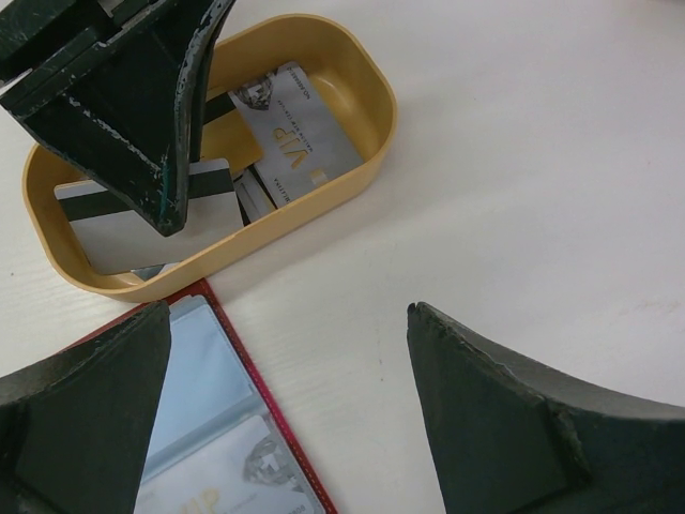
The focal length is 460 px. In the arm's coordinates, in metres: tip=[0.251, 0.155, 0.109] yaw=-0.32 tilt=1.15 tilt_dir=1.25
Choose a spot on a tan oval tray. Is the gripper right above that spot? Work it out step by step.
Tan oval tray: pixel (302, 38)
Spot straight below the gripper: (287, 339)
Offset right in the image ≈ 0.007 m
Offset up in the image ≈ 0.166 m
Image right, in the arm's axes = (cos(yaw), sin(yaw)) = (cos(-0.32), sin(-0.32)) = (0.949, -0.315)
Image up, in the arm's axes = (-sin(yaw), cos(yaw)) = (0.315, 0.949)
Move = offset right × image right + offset up × image up = 0.007 × (0.949, -0.315) + 0.166 × (0.315, 0.949) = (0.059, 0.155) m
Goal = tip + move = (0.251, 0.155) + (0.059, 0.155) = (0.310, 0.310) m
Distance to move = √(0.059² + 0.155²) = 0.166 m
Lined up (within 0.02 m)? 0.166 ≥ 0.02, so no
